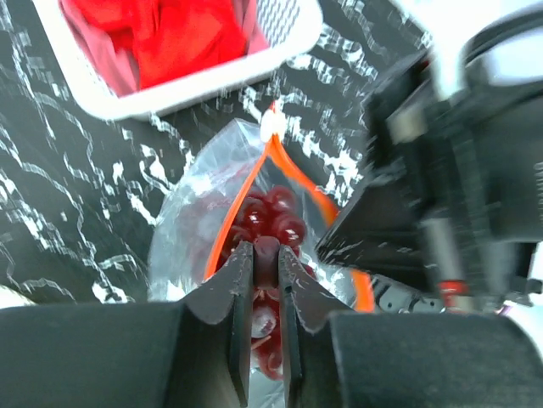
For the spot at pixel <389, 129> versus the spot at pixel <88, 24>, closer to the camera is the spot at pixel <389, 129>.
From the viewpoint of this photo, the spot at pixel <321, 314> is 2.9 inches away.
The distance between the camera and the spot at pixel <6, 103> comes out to 15.8 inches.
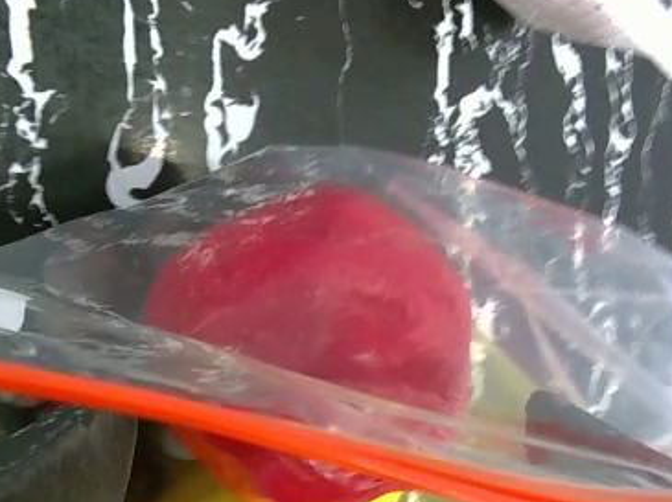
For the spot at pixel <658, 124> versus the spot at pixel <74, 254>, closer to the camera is the spot at pixel <74, 254>.
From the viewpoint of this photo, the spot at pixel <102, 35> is 9.5 inches away.
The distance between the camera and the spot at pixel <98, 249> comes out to 9.2 inches.
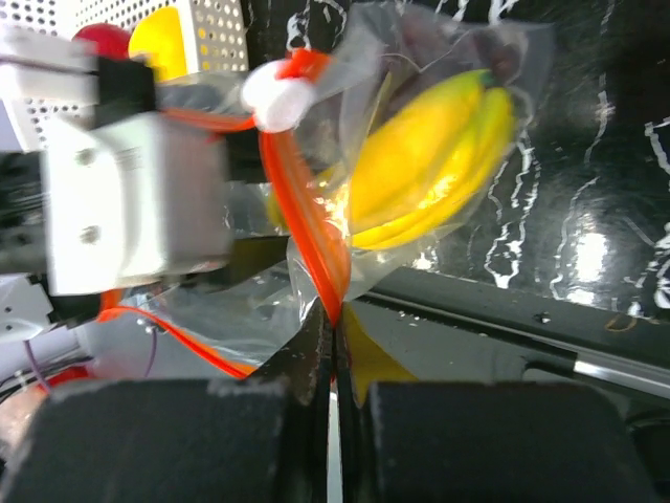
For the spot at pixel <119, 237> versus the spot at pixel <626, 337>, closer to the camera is the spot at pixel <119, 237>.
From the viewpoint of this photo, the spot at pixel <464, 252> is 12.6 inches away.
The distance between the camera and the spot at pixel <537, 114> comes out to 10.4 inches.
